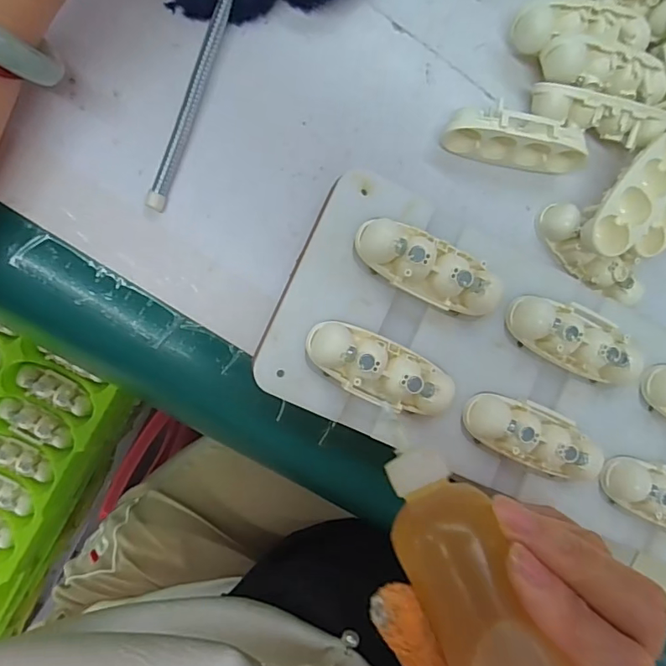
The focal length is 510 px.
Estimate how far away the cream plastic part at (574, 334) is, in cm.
21.7
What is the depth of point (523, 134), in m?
0.21
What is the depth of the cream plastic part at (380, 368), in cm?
20.3
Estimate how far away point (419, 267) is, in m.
0.20
